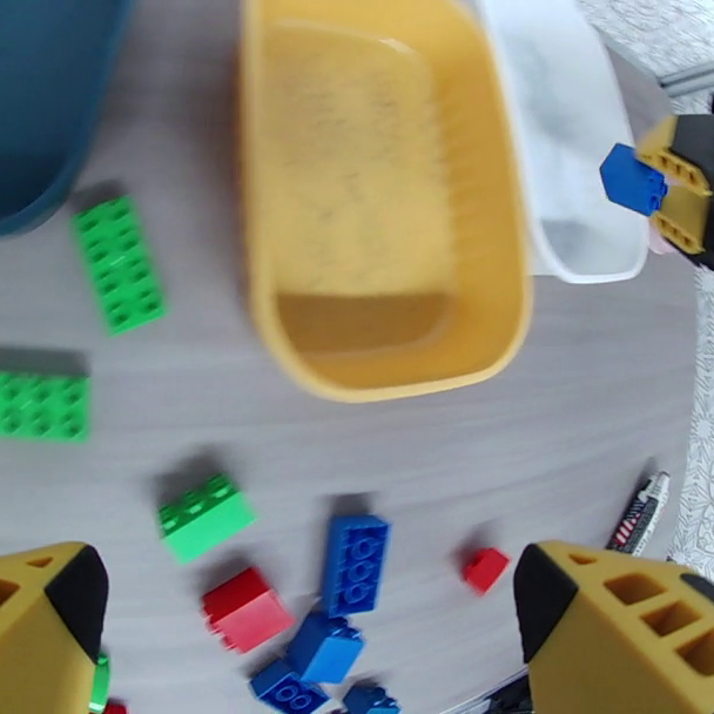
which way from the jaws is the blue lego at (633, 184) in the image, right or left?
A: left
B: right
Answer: B: right
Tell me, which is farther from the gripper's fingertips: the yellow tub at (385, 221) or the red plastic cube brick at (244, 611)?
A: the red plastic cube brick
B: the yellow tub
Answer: B: the yellow tub
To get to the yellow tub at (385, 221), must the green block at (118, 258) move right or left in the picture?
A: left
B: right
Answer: B: right
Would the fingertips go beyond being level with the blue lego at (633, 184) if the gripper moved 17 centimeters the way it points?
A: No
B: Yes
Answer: A: No
